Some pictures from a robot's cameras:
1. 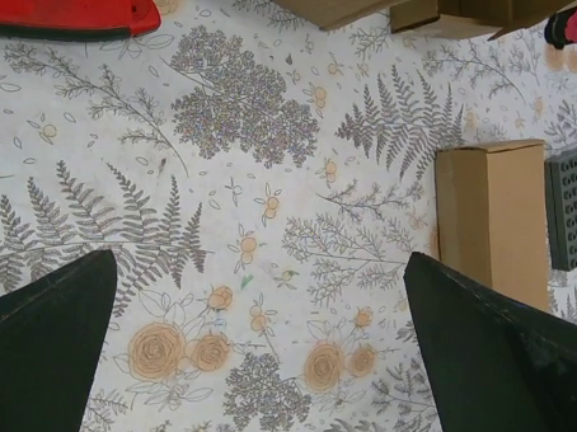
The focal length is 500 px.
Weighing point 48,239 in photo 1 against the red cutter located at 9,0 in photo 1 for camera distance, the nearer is the red cutter located at 9,0 in photo 1.
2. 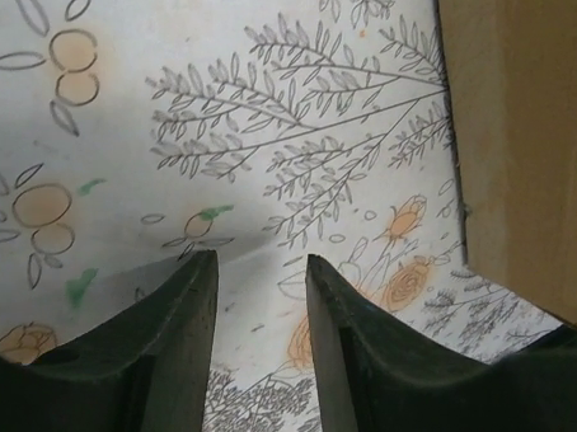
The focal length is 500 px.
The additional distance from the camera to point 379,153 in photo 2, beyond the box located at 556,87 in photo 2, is 1.4 inches.
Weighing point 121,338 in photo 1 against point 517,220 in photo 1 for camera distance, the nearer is point 121,338 in photo 1.
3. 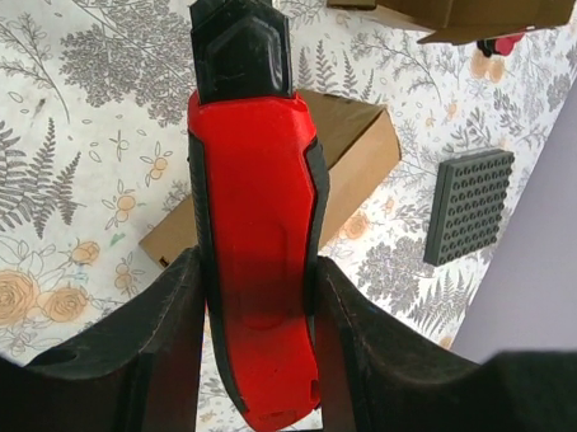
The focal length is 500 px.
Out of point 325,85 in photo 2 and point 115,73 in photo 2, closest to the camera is point 115,73 in photo 2.
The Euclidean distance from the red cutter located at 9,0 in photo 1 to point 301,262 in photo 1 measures 10.3 inches.
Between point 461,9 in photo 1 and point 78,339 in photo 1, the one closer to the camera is point 78,339 in photo 1.
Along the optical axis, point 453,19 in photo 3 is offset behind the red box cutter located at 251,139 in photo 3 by 11.9 inches.
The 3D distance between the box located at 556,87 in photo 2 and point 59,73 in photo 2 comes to 4.9 inches.
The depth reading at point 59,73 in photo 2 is 4.0 inches.
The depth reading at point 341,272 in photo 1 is 16.5 inches.
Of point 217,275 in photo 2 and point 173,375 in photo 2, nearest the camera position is point 173,375 in photo 2.
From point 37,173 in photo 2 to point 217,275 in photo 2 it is 2.4 inches.
